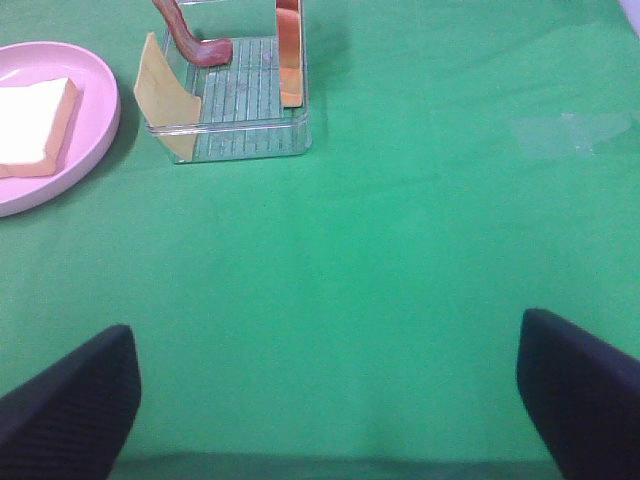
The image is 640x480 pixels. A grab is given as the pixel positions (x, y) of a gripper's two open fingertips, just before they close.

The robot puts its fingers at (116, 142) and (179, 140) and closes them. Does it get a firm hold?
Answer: No

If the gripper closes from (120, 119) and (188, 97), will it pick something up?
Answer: Yes

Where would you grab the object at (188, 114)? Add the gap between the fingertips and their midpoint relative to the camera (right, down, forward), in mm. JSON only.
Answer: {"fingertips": [[128, 121], [202, 113]], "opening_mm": 60, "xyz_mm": [-126, -85, 409]}

